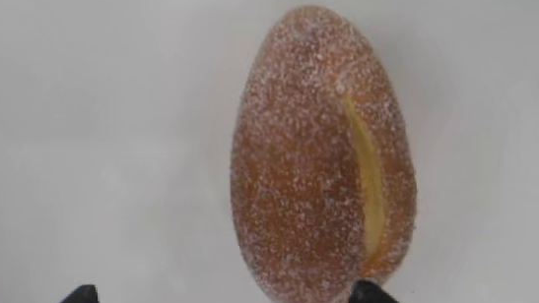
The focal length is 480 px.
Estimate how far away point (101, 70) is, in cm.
20.6
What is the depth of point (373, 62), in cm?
15.6
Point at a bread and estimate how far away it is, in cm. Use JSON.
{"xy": [322, 160], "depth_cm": 14.6}
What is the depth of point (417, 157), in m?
0.201
